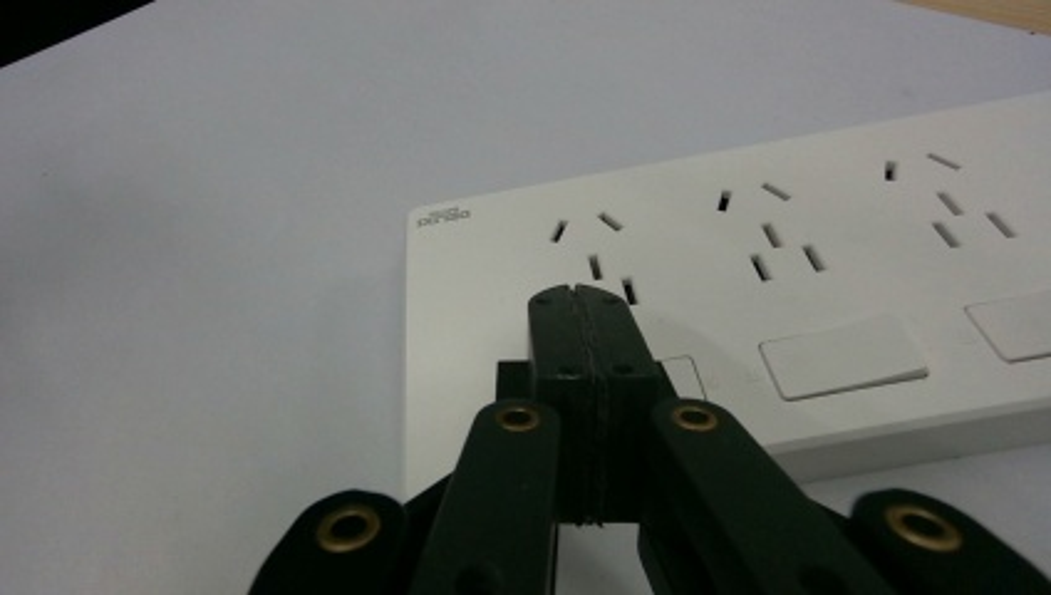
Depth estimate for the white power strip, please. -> 12.5 cm
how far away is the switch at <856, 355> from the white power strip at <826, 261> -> 2.5 cm
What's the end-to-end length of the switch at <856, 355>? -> 3.0 cm
